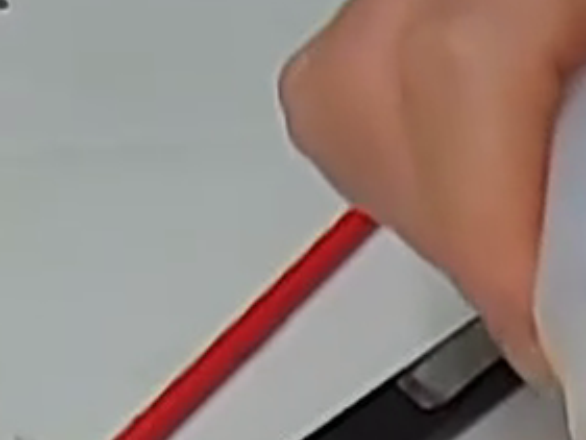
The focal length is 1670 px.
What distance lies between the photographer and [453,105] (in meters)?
0.21

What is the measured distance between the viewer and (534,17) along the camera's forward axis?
0.695 ft

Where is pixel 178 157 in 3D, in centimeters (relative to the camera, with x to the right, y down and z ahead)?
(-2.7, -1.5, 39.6)

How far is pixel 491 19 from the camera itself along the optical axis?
0.695 ft

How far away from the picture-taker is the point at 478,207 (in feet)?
0.70

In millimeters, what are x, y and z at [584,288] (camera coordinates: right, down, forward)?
(33, 8, 196)

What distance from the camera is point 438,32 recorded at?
21.4 cm

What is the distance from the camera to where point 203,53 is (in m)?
0.42

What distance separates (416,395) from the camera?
324mm

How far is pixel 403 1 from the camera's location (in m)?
0.23

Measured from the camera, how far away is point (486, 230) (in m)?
0.21
